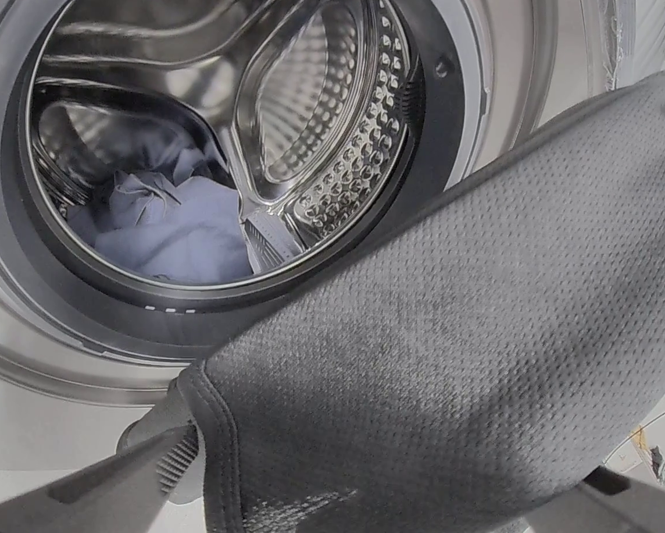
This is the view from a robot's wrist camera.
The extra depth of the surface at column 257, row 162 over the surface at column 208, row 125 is 3.4 inches.
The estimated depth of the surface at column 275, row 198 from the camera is 20.9 inches.
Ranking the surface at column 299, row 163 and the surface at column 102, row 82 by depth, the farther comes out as the surface at column 299, row 163.
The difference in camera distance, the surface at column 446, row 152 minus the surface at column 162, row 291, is -1.5 inches.
